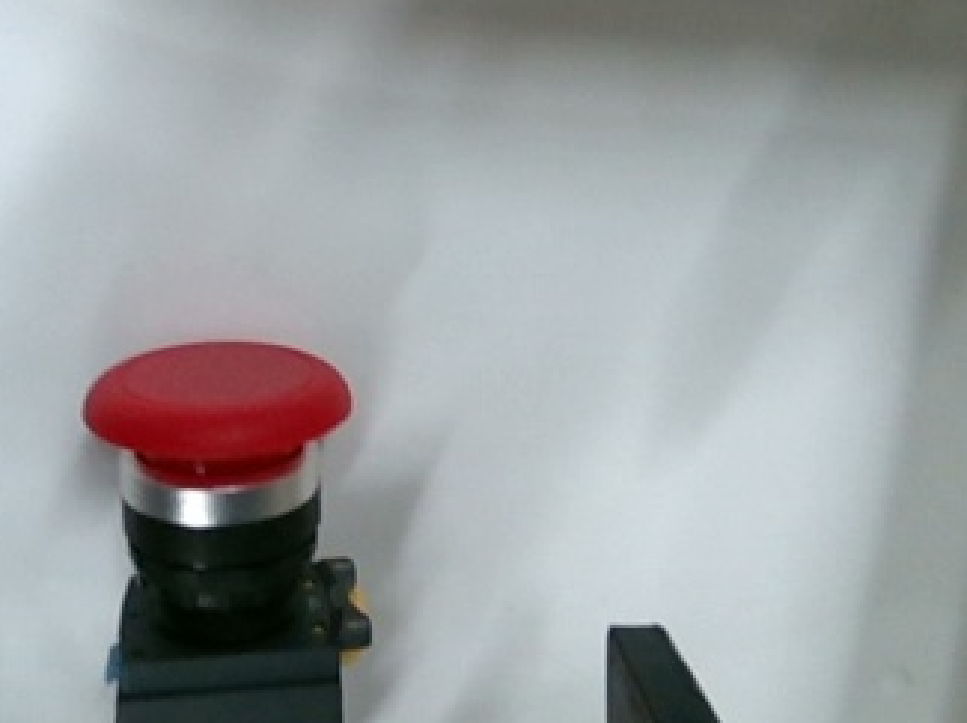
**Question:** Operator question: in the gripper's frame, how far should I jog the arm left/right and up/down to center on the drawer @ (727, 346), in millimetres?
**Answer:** 78 millimetres to the right / 35 millimetres up

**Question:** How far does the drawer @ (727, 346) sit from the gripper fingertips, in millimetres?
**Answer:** About 93 millimetres

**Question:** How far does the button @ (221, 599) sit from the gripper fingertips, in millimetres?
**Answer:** About 10 millimetres

